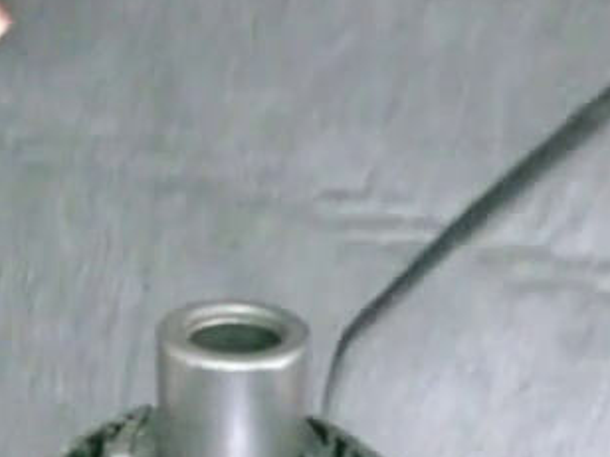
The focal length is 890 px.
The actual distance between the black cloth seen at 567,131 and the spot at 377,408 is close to 3 in.
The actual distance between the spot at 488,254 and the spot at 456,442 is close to 2 in.
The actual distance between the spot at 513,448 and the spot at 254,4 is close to 5 in.
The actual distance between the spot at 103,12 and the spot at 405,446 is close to 5 in.
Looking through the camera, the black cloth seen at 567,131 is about 9 in away.
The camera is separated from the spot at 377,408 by 10 in.
